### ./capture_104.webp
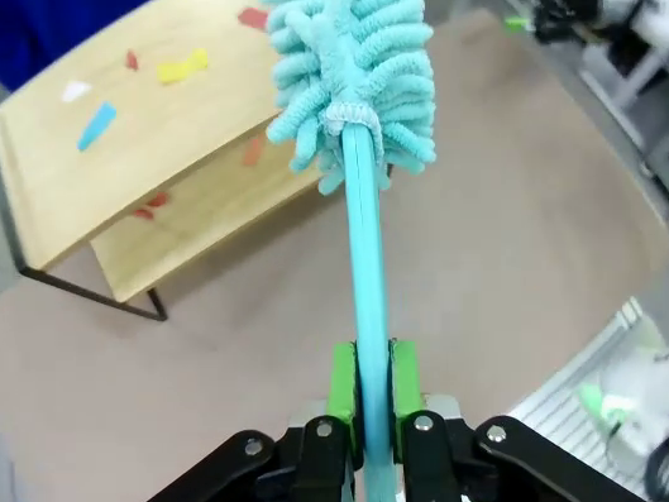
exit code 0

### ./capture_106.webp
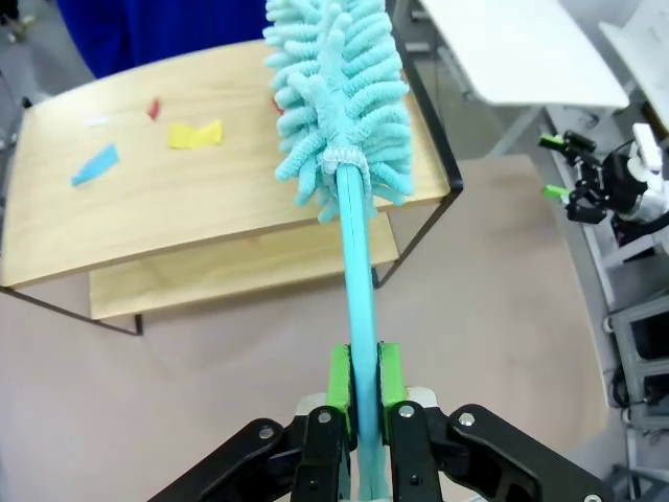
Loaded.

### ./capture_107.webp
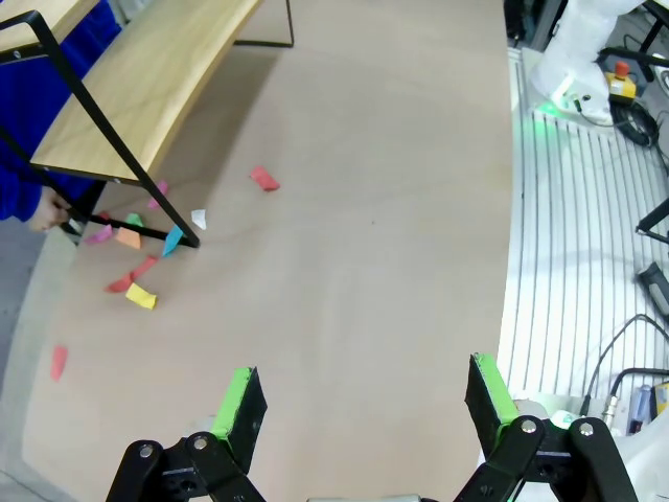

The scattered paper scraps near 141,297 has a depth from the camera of 44.2 cm.
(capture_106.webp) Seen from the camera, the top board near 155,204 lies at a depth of 26.8 cm.
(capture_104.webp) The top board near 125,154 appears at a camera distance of 35.4 cm.
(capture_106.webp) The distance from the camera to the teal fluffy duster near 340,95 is 14.2 cm.
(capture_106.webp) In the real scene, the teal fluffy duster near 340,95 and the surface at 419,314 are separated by 51.5 cm, point to point.
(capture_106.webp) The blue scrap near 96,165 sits 27.4 cm from the camera.
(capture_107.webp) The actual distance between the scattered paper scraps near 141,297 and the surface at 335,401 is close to 27.6 cm.
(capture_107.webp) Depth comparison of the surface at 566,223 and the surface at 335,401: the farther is the surface at 566,223.
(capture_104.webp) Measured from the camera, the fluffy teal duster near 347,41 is 14.0 cm away.
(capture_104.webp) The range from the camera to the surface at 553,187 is 72.3 cm.
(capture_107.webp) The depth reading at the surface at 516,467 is 7.4 cm.
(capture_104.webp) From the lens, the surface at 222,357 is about 64.8 cm away.
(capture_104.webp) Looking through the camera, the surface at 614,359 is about 77.3 cm away.
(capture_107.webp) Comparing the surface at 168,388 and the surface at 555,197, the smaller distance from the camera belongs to the surface at 168,388.
